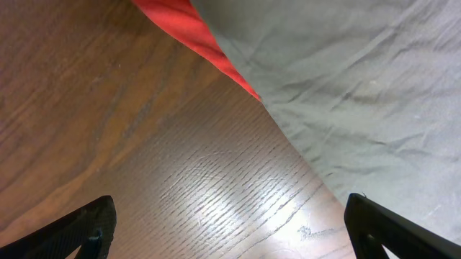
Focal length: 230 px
The straight-line distance between the gripper tips and the red garment located at (x=171, y=14) is 15.9cm.
